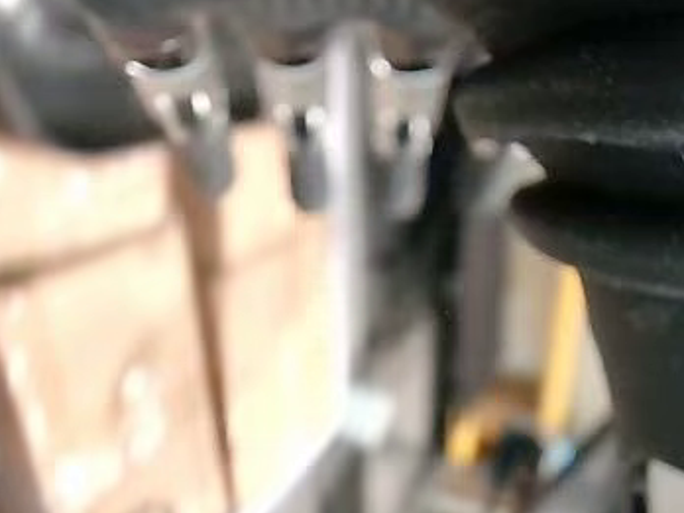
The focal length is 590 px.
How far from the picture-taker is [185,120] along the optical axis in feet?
0.47

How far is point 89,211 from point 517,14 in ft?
0.97

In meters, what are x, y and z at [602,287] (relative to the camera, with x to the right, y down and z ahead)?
(0.034, 0.004, 0.079)

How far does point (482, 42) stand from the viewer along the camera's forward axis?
0.08 m

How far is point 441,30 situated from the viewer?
105 millimetres

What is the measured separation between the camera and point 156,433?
15.12 inches

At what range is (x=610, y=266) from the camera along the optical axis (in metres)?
0.07

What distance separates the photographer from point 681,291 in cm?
6.6

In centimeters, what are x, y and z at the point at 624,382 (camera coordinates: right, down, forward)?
(4.0, 1.8, 8.5)

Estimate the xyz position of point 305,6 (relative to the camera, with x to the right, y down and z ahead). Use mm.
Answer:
(-6, -37, 96)

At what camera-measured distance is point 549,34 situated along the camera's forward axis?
6.7 centimetres

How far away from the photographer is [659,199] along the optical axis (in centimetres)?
6.7

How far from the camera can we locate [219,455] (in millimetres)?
432

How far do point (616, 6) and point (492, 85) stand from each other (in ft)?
0.05
